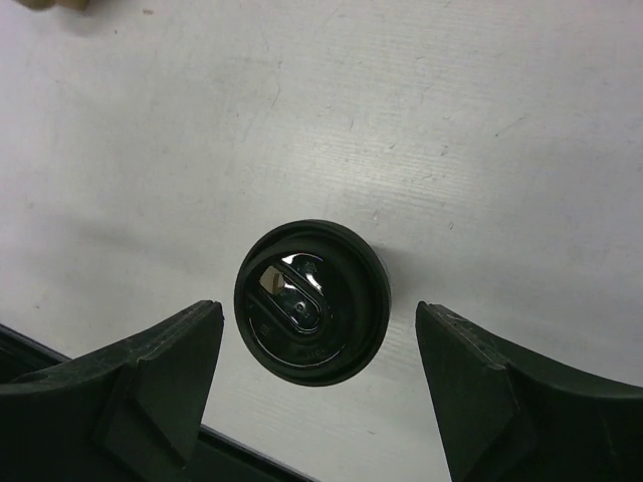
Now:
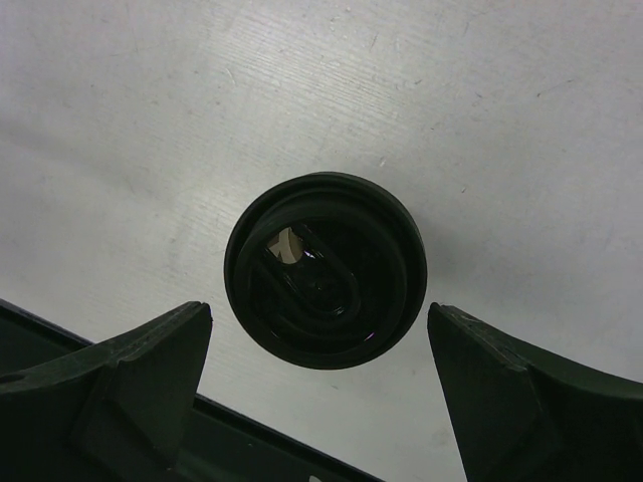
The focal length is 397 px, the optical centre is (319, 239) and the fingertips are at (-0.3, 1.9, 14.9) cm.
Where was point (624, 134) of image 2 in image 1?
[587, 151]
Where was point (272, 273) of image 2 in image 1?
[262, 303]
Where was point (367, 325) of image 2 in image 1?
[338, 338]
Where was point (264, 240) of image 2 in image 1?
[257, 272]
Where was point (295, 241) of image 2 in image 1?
[279, 277]
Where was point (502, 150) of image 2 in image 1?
[477, 186]
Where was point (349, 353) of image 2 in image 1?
[327, 363]
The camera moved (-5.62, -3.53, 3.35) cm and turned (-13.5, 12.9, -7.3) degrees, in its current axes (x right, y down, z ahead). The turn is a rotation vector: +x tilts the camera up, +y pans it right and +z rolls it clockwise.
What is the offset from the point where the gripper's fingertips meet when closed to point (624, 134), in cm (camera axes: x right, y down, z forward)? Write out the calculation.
Same point in image 1: (587, 151)
Lens distortion: small
Without the rotation = (587, 151) rotated by (13.5, -12.9, 7.3) degrees = (499, 92)
Shift in x = 499 - 624 = -125 px
Pixels from centre = 499 - 319 = 180 px
Depth = (focal length × move right - pixels from centre × move ahead) / shift = (397 × (-5.62) - 180 × 3.35) / (-125) = (-2231.14 - 603) / (-125) = -2834.14 / (-125) = 22.7 cm
Right of the camera ≈ 17.7 cm
Down from the camera ≈ -6.1 cm
From the fingertips = (right, down, depth) - fingertips = (17.7, -6.1, 22.7) - (-0.3, 1.9, 14.9) = (18.0, -8.0, 7.8) cm
Would the fingertips close on that exact spot? no
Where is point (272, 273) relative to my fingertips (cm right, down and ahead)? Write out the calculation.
Same point in image 1: (262, 303)
Lens distortion: small
Without the rotation = (262, 303) rotated by (13.5, -12.9, 7.3) degrees = (165, 196)
Shift in x = 165 - 272 = -107 px
Pixels from centre = 165 - 319 = -154 px
Depth = (focal length × move right - pixels from centre × move ahead) / shift = (397 × (-5.62) - (-154) × 3.35) / (-107) = (-2231.14 - (-515.9)) / (-107) = -1715.24 / (-107) = 16.0 cm
Right of the camera = (x - centre x) × depth / focal length = (272 - 319) × 16.0 / 397 = -1.9 cm
Down from the camera = (y - centre y) × depth / focal length = (273 - 239) × 16.0 / 397 = 1.4 cm
From the fingertips = (right, down, depth) - fingertips = (-1.9, 1.4, 16.0) - (-0.3, 1.9, 14.9) = (-1.6, -0.5, 1.1) cm
Would the fingertips close on that exact spot? maybe
